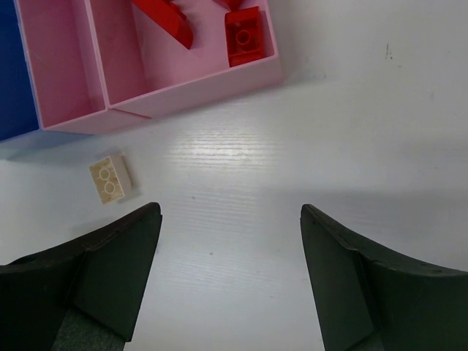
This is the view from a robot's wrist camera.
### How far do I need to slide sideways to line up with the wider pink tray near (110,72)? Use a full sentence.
To be in line with the wider pink tray near (110,72), the fingertips should slide 4.3 inches to the left.

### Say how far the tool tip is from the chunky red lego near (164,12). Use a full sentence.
The straight-line distance between the gripper tips and the chunky red lego near (164,12) is 8.3 inches.

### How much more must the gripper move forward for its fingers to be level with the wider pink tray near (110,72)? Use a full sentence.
Moving straight along its axis, the tool tip reaches the level of the wider pink tray near (110,72) after 5.7 inches.

